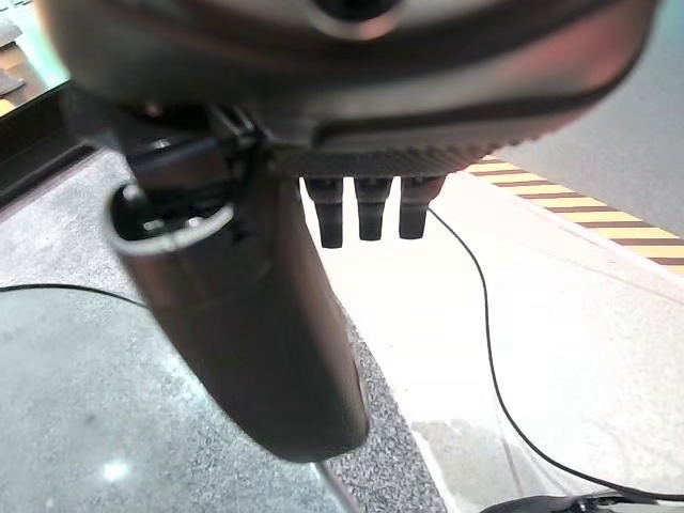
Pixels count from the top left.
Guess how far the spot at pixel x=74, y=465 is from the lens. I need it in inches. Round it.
About 15 inches.
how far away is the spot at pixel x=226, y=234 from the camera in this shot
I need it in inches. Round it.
About 2 inches.
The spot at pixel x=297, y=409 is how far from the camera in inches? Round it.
About 3 inches.
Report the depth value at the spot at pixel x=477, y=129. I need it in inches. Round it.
About 2 inches.
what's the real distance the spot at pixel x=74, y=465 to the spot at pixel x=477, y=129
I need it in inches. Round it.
About 21 inches.
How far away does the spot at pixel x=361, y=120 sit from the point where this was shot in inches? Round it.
About 2 inches.
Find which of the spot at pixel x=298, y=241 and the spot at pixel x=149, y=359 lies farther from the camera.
The spot at pixel x=149, y=359.
